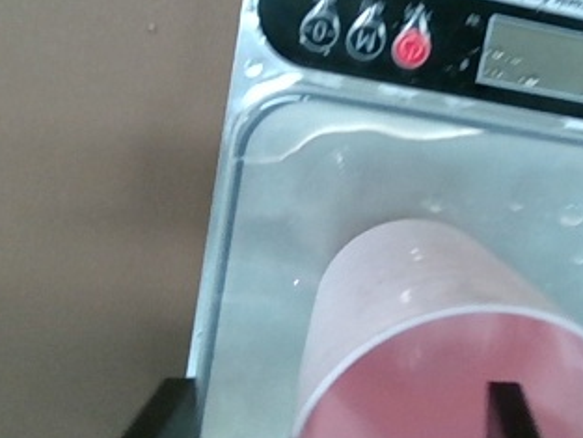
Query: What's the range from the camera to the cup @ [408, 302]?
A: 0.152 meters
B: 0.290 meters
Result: A
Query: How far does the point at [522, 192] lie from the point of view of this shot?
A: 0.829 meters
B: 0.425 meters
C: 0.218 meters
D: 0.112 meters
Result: C
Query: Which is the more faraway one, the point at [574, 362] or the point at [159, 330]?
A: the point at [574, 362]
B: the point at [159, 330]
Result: B
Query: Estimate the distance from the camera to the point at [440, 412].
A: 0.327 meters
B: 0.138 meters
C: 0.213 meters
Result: C
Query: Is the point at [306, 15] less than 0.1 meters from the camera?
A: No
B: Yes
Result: A
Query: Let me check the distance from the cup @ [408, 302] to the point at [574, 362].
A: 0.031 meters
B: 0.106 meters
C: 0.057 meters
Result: C
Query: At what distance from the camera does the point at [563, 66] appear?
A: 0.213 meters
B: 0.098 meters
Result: A
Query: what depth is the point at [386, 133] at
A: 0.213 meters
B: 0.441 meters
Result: A
